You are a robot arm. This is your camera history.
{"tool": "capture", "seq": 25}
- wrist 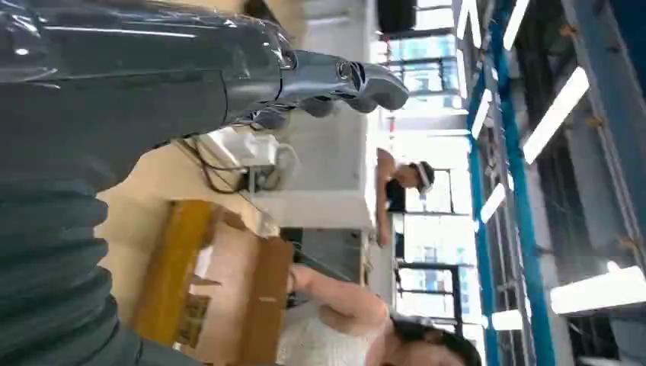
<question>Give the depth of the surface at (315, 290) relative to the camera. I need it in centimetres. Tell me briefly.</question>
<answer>Around 95.1cm.</answer>
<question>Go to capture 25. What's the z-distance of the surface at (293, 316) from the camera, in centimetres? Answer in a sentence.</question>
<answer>Its depth is about 100.7cm.</answer>
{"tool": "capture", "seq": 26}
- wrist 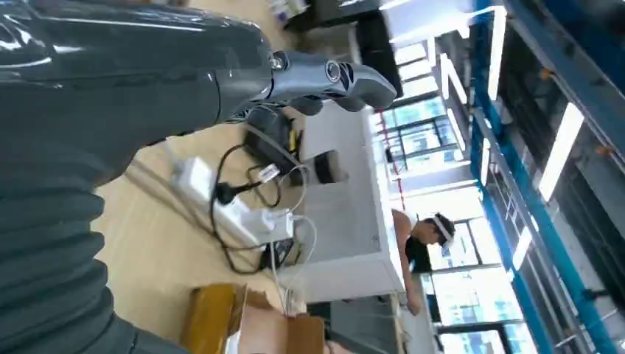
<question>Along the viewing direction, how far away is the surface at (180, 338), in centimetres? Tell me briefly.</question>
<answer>Close to 38.0cm.</answer>
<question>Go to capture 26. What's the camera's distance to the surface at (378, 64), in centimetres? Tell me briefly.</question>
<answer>Maybe 101.8cm.</answer>
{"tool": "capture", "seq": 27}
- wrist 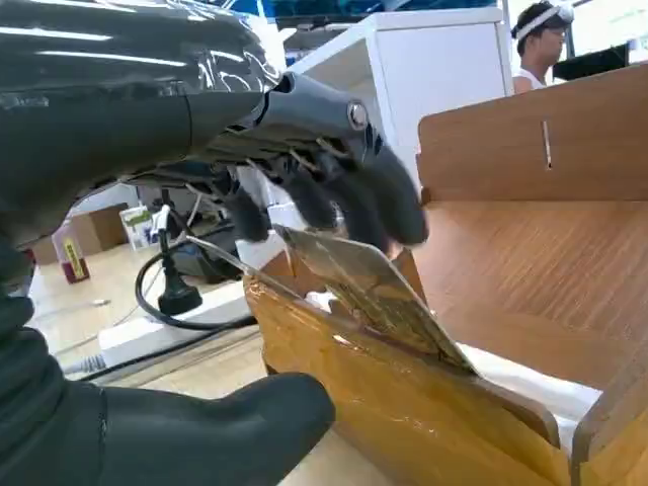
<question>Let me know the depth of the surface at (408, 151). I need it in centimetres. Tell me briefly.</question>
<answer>Depth: 43.8cm.</answer>
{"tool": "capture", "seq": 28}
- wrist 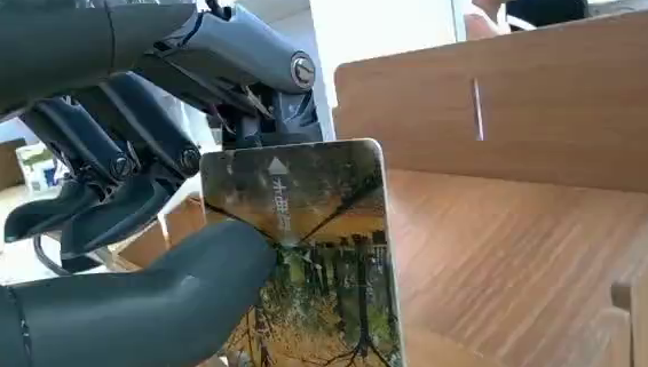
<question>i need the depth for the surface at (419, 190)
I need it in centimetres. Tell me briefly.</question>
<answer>Around 27.8cm.</answer>
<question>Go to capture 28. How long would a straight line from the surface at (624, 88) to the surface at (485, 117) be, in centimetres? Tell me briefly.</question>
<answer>Roughly 6.0cm.</answer>
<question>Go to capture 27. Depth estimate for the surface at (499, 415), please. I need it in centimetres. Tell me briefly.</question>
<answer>10.6cm, roughly.</answer>
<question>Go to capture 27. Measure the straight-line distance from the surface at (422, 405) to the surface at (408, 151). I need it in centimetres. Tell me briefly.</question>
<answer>34.1cm</answer>
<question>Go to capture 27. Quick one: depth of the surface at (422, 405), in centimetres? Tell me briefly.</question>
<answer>Estimated at 13.3cm.</answer>
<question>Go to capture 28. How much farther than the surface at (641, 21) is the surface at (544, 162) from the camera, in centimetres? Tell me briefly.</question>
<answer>4.4cm farther.</answer>
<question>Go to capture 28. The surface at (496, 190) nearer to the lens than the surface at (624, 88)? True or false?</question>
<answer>False.</answer>
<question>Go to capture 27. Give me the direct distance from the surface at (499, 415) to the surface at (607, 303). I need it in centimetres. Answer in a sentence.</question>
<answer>It comes to 8.7cm.</answer>
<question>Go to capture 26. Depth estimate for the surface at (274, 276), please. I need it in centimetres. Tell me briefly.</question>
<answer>Somewhere near 59.8cm.</answer>
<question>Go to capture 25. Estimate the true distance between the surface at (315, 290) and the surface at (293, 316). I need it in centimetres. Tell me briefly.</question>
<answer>Around 13.3cm.</answer>
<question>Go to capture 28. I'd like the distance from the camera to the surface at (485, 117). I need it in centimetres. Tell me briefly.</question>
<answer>Around 24.6cm.</answer>
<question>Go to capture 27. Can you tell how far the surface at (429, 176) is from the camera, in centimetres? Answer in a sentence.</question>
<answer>Its depth is about 29.5cm.</answer>
